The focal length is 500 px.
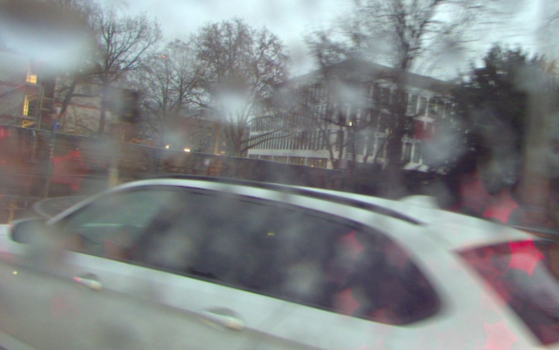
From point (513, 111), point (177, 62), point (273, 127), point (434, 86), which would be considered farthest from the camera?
point (177, 62)

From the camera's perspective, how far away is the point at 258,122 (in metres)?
63.5

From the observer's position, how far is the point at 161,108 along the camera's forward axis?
7503 cm

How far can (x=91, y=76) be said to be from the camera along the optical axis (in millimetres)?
34966

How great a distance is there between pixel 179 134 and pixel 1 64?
101 ft

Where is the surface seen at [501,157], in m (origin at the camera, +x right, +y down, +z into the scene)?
(10.23, -0.79, 21.89)

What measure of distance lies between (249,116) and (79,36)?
40.3m

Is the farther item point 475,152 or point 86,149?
point 86,149

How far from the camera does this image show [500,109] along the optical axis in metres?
22.4

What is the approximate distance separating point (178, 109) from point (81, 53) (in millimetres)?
29455

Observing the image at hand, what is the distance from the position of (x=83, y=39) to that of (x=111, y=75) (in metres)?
3.04

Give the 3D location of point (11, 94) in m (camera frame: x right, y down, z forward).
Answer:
(-23.55, -6.79, 49.49)

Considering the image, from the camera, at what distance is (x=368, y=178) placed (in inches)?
942

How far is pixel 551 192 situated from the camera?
69.3ft

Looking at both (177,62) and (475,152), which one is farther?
(177,62)

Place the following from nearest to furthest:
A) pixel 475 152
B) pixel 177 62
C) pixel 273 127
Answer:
pixel 475 152 → pixel 273 127 → pixel 177 62

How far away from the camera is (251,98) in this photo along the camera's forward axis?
69.0 meters

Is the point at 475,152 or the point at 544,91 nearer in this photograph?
the point at 544,91

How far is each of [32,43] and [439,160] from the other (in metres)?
65.7

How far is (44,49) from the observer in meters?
68.8

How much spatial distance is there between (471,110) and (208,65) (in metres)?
43.0

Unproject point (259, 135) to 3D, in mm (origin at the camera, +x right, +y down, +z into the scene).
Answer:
(-2365, -4975, 67994)

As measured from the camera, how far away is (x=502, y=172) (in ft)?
73.5
